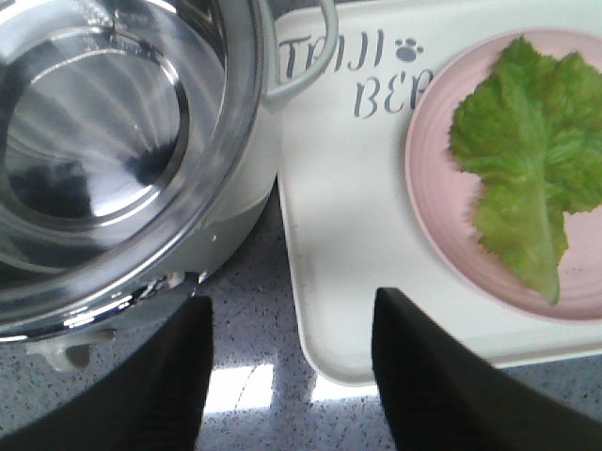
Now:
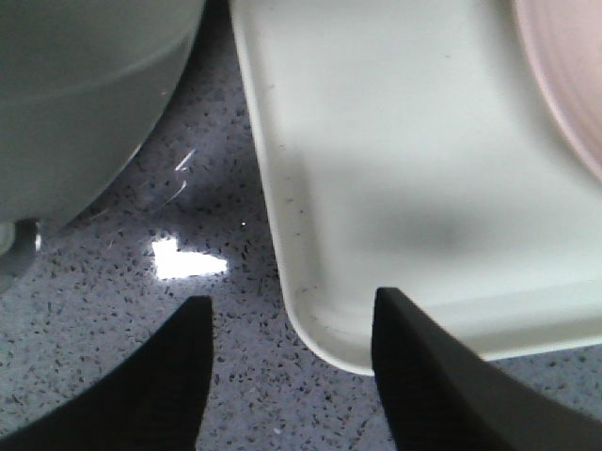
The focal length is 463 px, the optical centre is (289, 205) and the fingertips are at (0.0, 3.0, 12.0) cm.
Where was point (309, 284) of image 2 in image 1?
[313, 334]
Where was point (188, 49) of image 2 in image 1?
[257, 206]
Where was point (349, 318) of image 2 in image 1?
[336, 356]
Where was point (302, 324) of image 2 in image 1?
[310, 356]
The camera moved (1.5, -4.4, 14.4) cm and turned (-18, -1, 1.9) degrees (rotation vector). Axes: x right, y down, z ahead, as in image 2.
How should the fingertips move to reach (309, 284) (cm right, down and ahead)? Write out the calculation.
Match in image 1: (313, 334)
Lens distortion: small
Corrected for the turn = (313, 334) rotated by (18, 1, -1.9) degrees = (322, 184)
Parallax in y = 184 - 284 = -100 px
Pixels from centre = 184 - 205 = -21 px
Depth = (focal length × move down - pixels from centre × move ahead) / parallax = (463 × (-4.4) - (-21) × 14.4) / (-100) = (-2037.2 - (-302.4)) / (-100) = -1734.8 / (-100) = 17.3 cm
Right of the camera = (x - centre x) × depth / focal length = (309 - 289) × 17.3 / 463 = 0.7 cm
Down from the camera = (y - centre y) × depth / focal length = (284 - 205) × 17.3 / 463 = 3.0 cm
From the fingertips = (right, down, depth) - fingertips = (0.7, 3.0, 17.3) - (0.0, 3.0, 12.0) = (0.7, 0.0, 5.3) cm
Between the fingers? no
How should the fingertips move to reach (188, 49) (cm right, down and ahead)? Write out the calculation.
Match in image 1: (257, 206)
Lens distortion: small
Corrected for the turn = (257, 206) rotated by (18, 1, -1.9) degrees = (261, 57)
Parallax in x = 261 - 188 = 73 px
Pixels from centre = 261 - 289 = -28 px
Depth = (focal length × move right - pixels from centre × move ahead) / parallax = (463 × 1.5 - (-28) × 14.4) / 73 = (694.5 - (-403.2)) / 73 = 1097.7 / 73 = 15.0 cm
Right of the camera = (x - centre x) × depth / focal length = (188 - 289) × 15.0 / 463 = -3.3 cm
Down from the camera = (y - centre y) × depth / focal length = (49 - 205) × 15.0 / 463 = -5.1 cm
From the fingertips = (right, down, depth) - fingertips = (-3.3, -5.1, 15.0) - (0.0, 3.0, 12.0) = (-3.3, -8.1, 3.0) cm
Between the fingers? no
